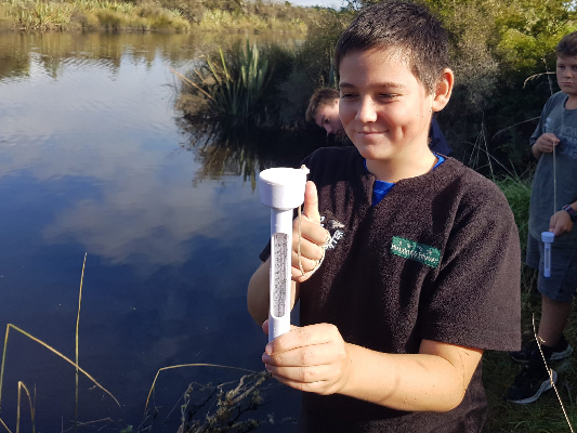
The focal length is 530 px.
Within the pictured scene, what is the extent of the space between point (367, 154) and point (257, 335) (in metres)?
3.53

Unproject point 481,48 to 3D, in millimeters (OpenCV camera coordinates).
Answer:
(2968, -2593, 8212)

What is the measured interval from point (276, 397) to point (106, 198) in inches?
192

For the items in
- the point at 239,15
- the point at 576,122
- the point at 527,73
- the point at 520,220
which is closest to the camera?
the point at 576,122

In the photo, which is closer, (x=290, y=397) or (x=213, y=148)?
(x=290, y=397)

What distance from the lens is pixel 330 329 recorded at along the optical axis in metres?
1.02

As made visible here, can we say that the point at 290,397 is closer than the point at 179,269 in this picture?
Yes

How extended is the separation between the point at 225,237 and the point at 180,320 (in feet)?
6.46

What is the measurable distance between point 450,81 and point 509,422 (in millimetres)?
2388

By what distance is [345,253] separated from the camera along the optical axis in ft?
4.76

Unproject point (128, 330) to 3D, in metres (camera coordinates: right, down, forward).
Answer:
(-1.38, 0.99, 4.62)

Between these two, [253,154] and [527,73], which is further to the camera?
[253,154]

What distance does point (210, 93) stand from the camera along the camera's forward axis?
1358 centimetres

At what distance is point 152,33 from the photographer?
35.0 metres

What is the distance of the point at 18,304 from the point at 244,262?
7.43 feet

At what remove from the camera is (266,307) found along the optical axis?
1.45m

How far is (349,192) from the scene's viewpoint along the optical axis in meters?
1.51

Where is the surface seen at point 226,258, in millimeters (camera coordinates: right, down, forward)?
(-703, 475, 6090)

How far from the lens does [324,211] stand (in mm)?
1492

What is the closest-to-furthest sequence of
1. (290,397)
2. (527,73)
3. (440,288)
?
(440,288), (290,397), (527,73)

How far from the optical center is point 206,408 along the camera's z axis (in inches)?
147

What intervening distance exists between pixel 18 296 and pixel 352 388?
15.7 feet

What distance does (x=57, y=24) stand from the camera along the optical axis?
29.5 m
